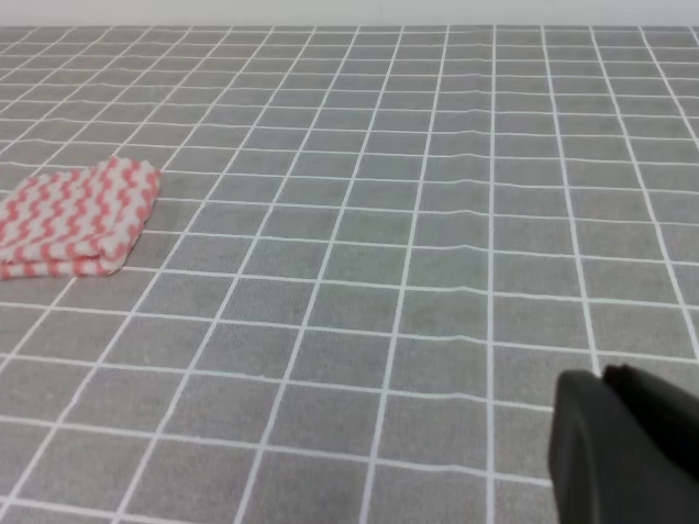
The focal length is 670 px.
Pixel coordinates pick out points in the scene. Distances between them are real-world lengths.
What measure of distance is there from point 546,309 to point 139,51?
54.7 cm

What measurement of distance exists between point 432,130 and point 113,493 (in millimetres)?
360

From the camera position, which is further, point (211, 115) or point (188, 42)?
point (188, 42)

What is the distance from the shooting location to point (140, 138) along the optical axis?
53.6 centimetres

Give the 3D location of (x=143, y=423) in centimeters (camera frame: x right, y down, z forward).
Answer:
(-9.1, 7.2, 29.5)

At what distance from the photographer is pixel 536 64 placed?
24.70 inches

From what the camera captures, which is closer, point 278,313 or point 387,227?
point 278,313

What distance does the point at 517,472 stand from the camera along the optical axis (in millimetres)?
265

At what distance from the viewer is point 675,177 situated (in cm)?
44.8

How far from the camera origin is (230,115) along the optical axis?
0.564 meters

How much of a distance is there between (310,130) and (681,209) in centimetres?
27.2

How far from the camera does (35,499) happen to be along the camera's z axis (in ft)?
0.869

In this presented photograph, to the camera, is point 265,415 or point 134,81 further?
point 134,81

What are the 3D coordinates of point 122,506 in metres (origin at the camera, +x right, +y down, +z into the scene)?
(-0.089, 0.096, 0.260)

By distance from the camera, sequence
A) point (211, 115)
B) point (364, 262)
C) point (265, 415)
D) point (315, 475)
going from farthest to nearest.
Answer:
point (211, 115)
point (364, 262)
point (265, 415)
point (315, 475)

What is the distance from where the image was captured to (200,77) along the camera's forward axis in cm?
64.1

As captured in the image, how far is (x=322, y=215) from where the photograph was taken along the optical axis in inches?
16.92

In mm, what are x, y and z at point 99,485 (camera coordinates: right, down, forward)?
(-101, 91, 269)

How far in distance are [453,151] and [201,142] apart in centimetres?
19.5

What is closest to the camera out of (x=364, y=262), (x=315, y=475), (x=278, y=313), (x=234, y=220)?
(x=315, y=475)

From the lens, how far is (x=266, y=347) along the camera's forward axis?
33.1 centimetres

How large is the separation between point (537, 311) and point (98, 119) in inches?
16.18

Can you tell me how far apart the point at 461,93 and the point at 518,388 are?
34.3 cm
